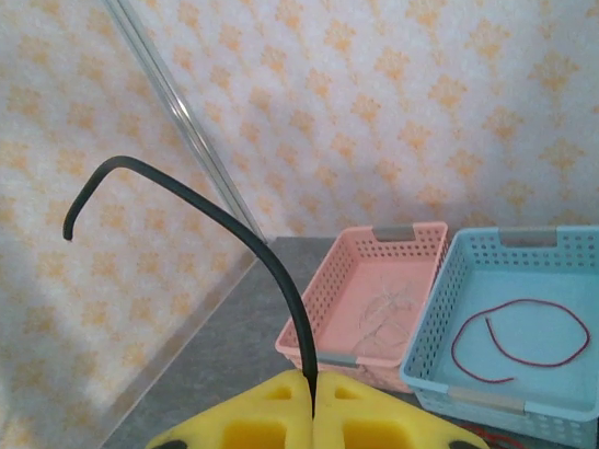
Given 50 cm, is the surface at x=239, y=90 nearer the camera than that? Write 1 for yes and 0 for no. 0
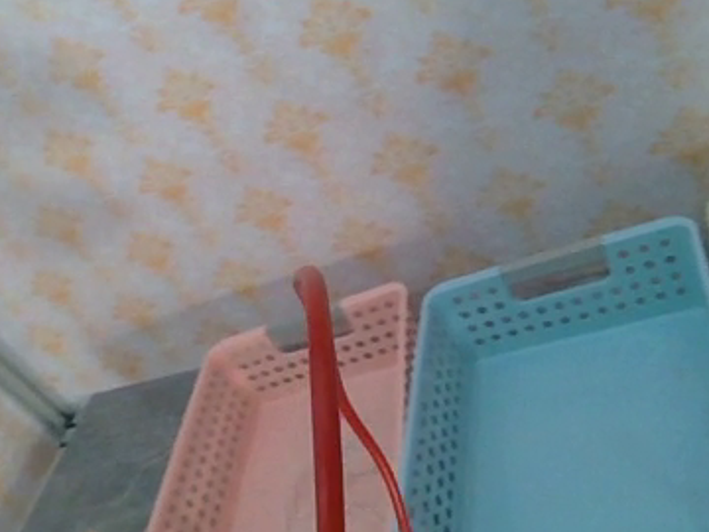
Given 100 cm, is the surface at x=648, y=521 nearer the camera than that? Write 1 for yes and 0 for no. 1
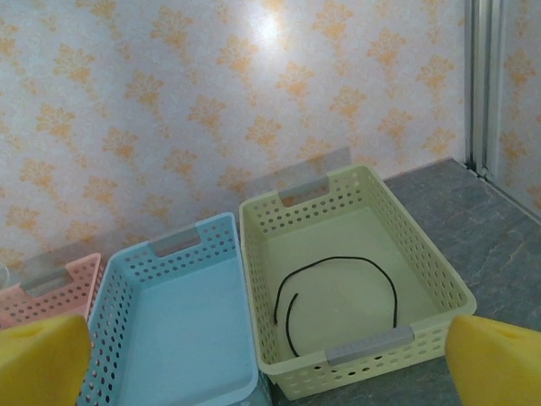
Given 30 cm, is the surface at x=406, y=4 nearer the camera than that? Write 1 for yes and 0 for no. 0
